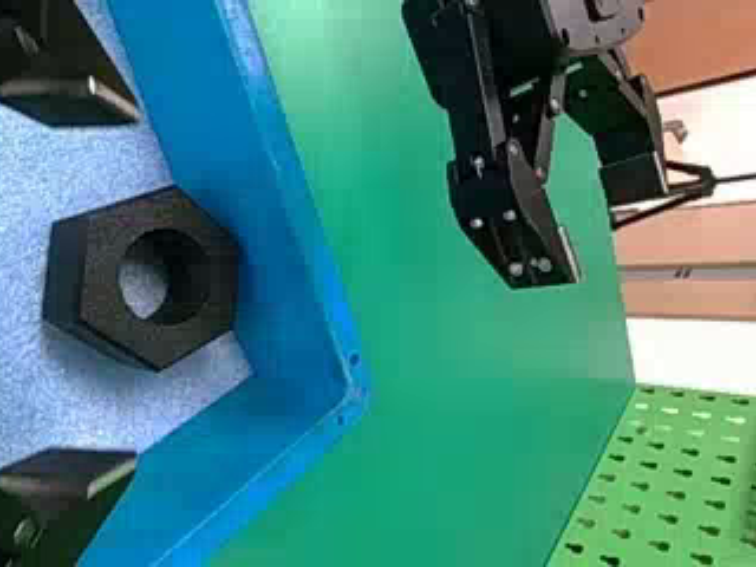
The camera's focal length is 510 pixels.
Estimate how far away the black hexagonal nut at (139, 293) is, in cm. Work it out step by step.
Physical span ≈ 8.9 cm
Endpoints: (132, 365), (151, 193)
Span in pixels = √((151 - 132)² + (365 - 193)²) = 173 px
Depth = focal length · physical span / span in pixels = 510 · 8.9 / 173 = 26.2 cm
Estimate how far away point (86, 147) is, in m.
0.284
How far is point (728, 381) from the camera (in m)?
1.067
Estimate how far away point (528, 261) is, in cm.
17.9
